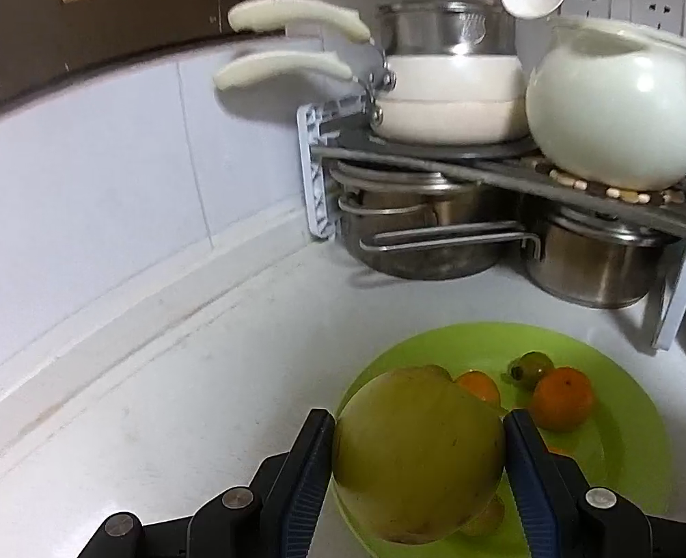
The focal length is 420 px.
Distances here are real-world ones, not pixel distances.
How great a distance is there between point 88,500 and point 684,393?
0.467m

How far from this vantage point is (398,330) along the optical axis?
360 millimetres

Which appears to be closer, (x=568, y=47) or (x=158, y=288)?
(x=568, y=47)

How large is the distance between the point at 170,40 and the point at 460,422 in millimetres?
462

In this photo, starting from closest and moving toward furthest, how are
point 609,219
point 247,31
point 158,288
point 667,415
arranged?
1. point 667,415
2. point 609,219
3. point 158,288
4. point 247,31

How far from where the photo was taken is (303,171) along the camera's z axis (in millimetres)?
458

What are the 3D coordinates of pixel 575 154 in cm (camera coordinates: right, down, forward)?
(16.7, -9.6, 26.6)

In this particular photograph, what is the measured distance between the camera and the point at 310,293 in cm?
42.9

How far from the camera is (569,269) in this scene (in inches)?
13.66

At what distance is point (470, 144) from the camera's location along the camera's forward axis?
357 millimetres

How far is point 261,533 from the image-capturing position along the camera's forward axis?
0.066 m

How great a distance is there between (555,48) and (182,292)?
0.397 m

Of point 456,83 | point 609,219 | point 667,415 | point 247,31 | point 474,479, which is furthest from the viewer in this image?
point 247,31

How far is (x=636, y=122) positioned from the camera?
0.220 meters

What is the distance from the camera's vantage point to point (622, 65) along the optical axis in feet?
0.690

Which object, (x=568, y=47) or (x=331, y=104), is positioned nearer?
(x=568, y=47)

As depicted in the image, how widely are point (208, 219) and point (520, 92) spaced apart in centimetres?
33.1

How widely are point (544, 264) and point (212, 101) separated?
0.361 metres

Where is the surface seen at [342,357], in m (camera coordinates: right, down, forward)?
(-0.001, 0.064, 0.340)

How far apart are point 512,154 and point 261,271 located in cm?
29.4

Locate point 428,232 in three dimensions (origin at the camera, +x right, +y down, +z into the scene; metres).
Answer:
(0.075, -0.041, 0.364)

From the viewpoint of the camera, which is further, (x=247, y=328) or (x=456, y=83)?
(x=247, y=328)

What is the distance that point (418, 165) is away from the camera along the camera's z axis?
35.5cm
